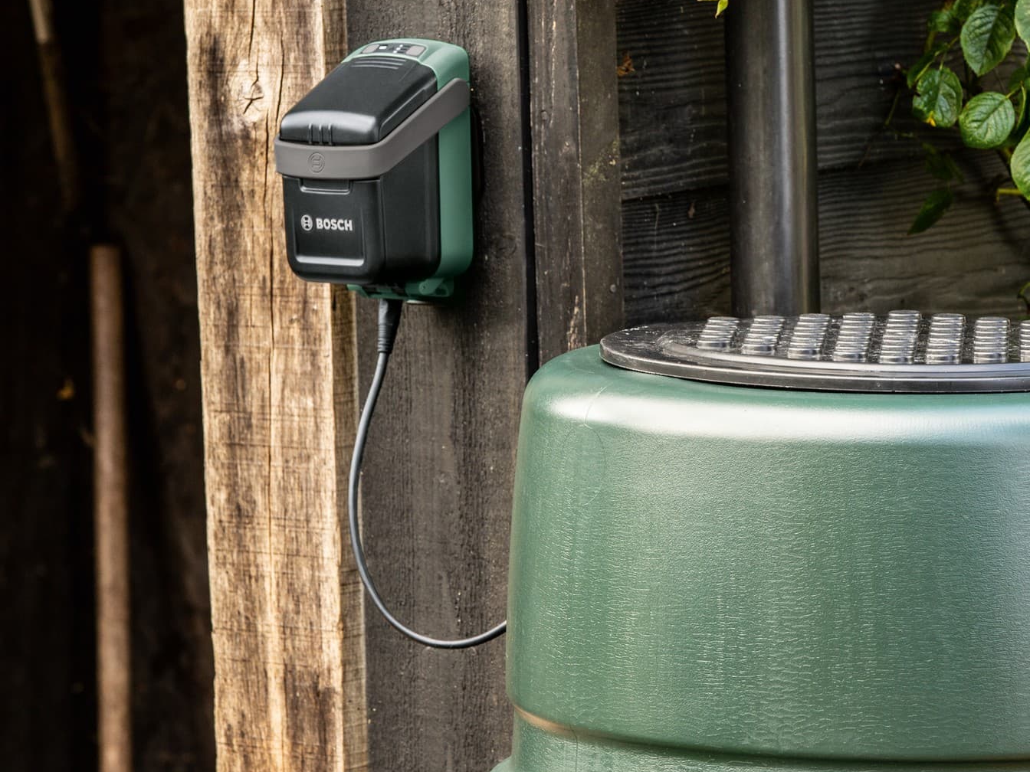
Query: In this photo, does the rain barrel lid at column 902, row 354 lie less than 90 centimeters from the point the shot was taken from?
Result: no
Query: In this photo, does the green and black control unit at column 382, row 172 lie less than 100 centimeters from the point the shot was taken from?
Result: no
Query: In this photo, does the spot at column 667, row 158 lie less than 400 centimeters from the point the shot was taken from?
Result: yes
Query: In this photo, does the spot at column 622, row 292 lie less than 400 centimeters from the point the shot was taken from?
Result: yes
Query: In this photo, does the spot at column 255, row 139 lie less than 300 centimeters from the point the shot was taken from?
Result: yes
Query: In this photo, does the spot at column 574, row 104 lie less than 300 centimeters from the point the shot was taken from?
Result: yes
